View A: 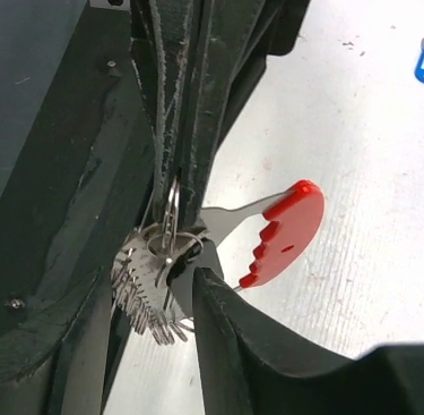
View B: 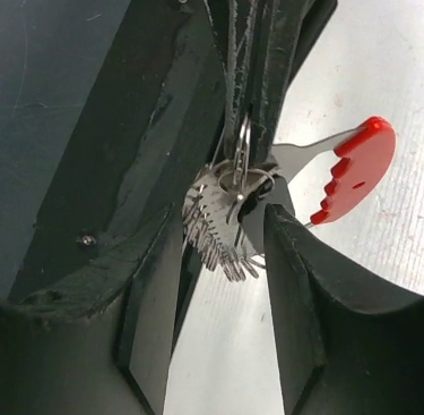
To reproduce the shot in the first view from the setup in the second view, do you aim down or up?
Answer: Up
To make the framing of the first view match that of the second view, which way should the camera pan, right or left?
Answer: Left
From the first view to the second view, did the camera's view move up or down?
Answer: Down
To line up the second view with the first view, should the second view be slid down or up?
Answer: Down
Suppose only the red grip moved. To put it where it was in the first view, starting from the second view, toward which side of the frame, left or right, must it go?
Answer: Left
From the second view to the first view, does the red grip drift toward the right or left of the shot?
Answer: Left
